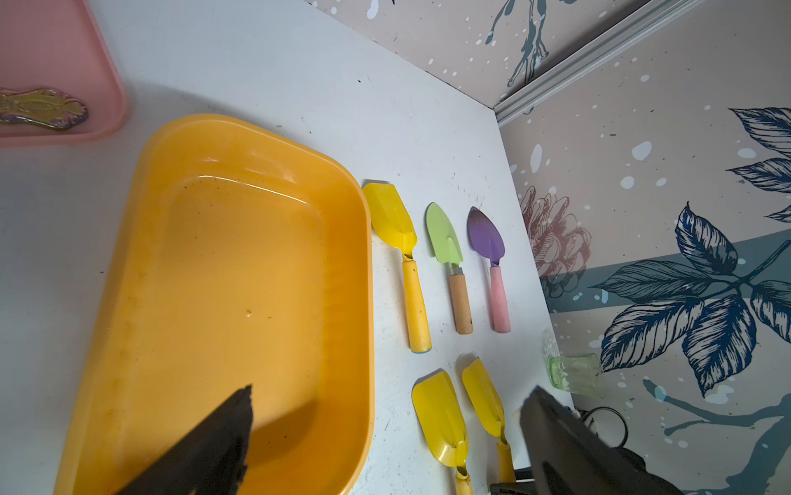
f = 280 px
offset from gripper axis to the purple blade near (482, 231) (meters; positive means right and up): [0.16, -0.12]
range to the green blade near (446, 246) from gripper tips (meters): 0.34
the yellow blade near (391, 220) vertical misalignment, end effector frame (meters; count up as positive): -0.04
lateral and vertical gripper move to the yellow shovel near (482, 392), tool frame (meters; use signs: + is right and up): [0.12, -0.24]
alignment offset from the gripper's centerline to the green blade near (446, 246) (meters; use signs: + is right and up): [0.08, -0.11]
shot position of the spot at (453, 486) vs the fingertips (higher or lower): lower
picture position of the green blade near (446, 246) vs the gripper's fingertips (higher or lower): higher
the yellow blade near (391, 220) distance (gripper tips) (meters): 0.25
